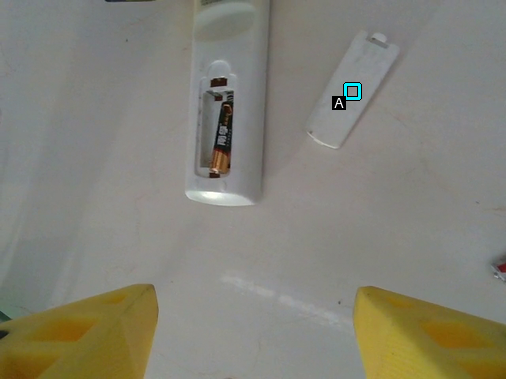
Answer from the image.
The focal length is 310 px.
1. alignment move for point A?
5.2 centimeters right; 4.5 centimeters up
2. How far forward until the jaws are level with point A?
Roughly 10.4 centimeters
